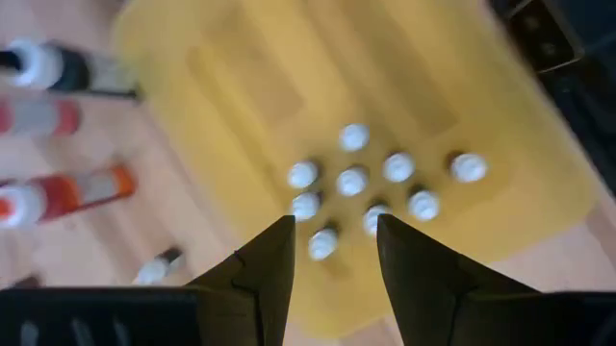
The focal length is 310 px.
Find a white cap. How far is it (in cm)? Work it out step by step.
Pixel: (469, 164)
Edges: (469, 153), (469, 182)
Span in the image = 182 - 153 = 29 px
Actual span: about 1.8 cm
Distance = focal length * actual span / span in the image = 310 * 1.8 / 29 = 19.2 cm
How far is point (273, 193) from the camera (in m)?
0.265
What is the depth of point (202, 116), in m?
0.269
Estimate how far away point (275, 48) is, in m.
0.245
